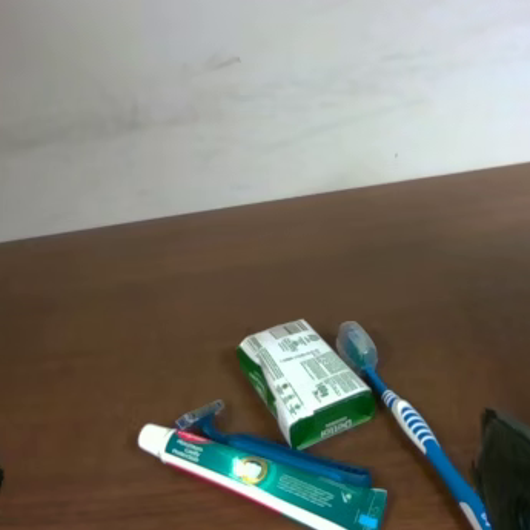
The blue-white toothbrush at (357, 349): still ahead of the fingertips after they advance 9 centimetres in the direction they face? Yep.
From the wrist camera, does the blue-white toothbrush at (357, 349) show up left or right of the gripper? Right.
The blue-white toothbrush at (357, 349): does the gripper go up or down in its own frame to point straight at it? Down.
